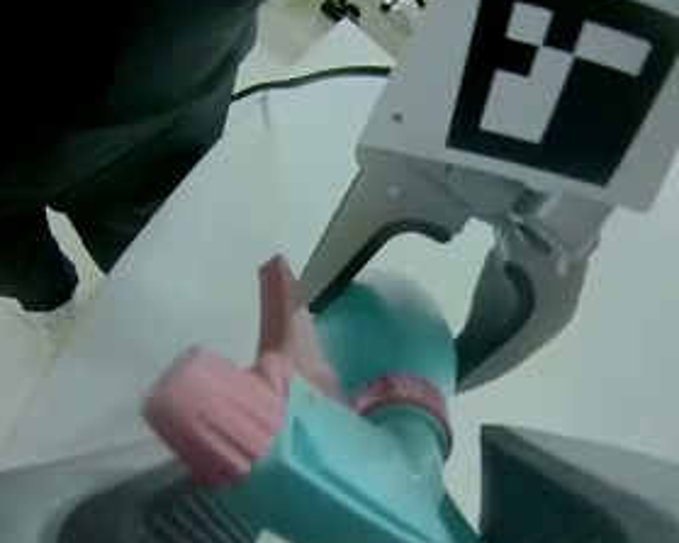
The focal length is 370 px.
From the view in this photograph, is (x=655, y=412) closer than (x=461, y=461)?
No

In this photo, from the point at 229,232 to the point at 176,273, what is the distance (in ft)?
0.186

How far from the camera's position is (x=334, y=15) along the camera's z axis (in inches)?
60.17

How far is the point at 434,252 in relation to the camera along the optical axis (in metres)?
0.434

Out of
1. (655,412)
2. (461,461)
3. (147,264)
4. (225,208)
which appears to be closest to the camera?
(147,264)

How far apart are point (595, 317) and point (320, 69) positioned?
4.354 ft

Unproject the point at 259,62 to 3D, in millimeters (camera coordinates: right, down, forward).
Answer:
(-328, -816, 1303)

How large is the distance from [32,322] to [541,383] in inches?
44.91

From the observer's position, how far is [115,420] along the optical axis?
223mm

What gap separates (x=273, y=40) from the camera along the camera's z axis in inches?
53.64

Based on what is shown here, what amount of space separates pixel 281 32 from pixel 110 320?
1573 millimetres

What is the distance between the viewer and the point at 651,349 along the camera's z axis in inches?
37.53

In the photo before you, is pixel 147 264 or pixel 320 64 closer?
pixel 147 264

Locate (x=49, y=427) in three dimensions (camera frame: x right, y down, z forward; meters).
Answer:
(-0.185, 0.102, 0.198)

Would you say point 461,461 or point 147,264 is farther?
point 461,461

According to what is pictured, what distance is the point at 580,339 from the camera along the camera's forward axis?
1210 mm

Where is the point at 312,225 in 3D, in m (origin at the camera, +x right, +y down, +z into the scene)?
(-0.026, -0.044, 0.348)

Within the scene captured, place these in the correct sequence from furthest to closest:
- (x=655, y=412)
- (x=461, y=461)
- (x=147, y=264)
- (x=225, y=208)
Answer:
(x=655, y=412) → (x=461, y=461) → (x=225, y=208) → (x=147, y=264)

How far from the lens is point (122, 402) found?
228mm

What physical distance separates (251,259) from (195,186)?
0.251 ft

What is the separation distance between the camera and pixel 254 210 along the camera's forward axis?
318 mm

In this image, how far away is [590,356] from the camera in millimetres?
1140

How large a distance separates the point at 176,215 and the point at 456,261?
0.329 metres
